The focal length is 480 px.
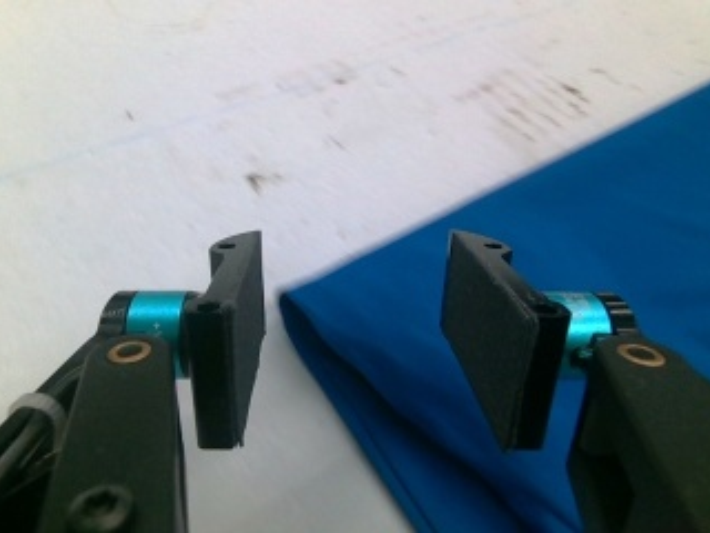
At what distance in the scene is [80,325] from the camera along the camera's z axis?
0.438 feet

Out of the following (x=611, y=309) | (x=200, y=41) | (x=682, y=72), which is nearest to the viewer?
(x=611, y=309)

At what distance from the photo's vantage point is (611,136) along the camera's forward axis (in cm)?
24.2

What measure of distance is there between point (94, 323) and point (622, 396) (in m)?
0.131

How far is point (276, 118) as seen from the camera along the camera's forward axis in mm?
200

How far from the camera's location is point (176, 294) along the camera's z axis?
0.083 metres

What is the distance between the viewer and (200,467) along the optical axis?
0.398ft

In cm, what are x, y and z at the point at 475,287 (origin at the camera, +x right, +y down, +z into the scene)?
(2.4, 0.4, 9.8)

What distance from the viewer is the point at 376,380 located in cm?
14.4

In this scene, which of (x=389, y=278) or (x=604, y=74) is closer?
(x=389, y=278)

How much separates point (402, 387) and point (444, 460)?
2.3cm

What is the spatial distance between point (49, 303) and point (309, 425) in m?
0.084

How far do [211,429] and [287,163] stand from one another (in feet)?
0.416

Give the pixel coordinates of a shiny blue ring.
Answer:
(158,312)

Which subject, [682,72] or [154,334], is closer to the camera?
[154,334]

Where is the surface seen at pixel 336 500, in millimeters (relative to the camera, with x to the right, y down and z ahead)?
(-5, 61, 125)

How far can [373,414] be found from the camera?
140 millimetres

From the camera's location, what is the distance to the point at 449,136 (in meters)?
0.219
